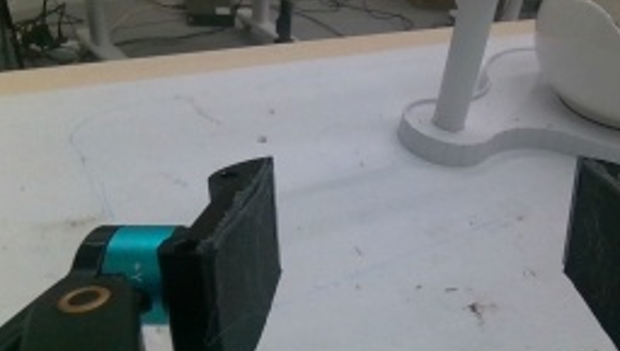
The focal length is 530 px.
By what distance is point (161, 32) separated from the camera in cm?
201.4

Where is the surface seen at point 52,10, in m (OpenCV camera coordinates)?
(-0.885, -0.570, 1.967)

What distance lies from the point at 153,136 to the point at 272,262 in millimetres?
223

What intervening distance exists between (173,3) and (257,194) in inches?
92.44

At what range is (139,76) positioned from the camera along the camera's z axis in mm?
363

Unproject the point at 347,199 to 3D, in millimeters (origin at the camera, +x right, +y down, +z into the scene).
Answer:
(20, 13, 272)

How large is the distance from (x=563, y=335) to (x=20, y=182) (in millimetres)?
255

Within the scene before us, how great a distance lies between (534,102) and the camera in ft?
1.172

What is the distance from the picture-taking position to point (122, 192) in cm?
26.4

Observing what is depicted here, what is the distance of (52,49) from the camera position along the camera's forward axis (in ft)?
5.792

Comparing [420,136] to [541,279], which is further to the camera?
[420,136]

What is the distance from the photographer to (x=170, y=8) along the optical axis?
2.210 meters

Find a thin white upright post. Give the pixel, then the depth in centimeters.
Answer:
[475, 25], 28.0 centimeters

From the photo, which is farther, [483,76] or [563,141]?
[483,76]

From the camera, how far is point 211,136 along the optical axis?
31.0 cm

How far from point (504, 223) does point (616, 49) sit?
12.8 cm

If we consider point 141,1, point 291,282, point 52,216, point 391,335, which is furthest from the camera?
point 141,1

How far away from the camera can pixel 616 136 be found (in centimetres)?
32.5
